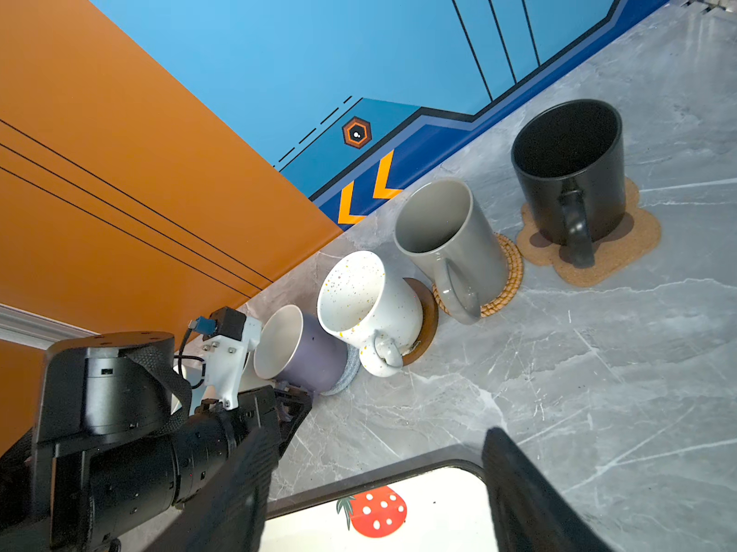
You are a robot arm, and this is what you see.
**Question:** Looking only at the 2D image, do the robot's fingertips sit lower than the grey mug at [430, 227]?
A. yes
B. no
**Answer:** A

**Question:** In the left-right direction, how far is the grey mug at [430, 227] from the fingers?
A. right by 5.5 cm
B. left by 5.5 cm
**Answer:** A

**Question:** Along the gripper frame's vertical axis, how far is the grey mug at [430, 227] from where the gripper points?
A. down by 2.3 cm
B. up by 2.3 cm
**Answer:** A

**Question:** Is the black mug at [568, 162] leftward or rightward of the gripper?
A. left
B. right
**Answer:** B

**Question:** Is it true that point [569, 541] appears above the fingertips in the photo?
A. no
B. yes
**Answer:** A

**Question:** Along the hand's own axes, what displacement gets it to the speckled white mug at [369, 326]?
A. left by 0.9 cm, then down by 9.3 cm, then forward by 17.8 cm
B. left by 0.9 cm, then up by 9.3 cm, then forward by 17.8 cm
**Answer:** A

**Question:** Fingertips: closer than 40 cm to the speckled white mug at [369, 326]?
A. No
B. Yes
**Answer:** B

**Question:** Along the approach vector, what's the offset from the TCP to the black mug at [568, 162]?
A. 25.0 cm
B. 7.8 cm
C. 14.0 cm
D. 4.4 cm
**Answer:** A

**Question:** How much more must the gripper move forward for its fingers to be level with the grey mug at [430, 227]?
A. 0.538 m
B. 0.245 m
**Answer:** B

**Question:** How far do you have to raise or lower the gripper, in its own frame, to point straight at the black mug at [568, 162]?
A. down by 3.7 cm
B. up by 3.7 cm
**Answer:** B

